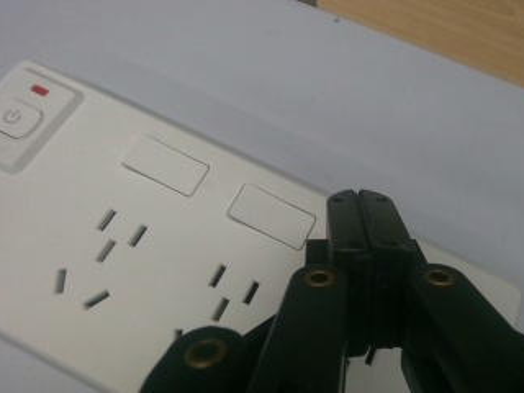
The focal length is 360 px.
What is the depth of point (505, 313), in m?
0.120
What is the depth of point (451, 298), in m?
0.064
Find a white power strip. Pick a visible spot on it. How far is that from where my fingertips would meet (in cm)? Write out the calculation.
Where the fingertips would meet: pixel (345, 217), depth: about 11.2 cm
White power strip: pixel (140, 233), depth: about 12.0 cm
Forward = object depth - fingertip depth = 12.0 - 11.2 = 0.8 cm
Right of the fingertips: about -6.9 cm
Down from the fingertips: about 0.6 cm
Straight-line distance = sqrt(forward^2 + right^2 + down^2) = sqrt(0.8^2 + (-6.9)^2 + 0.6^2) = 7.0 cm
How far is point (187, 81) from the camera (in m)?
0.170
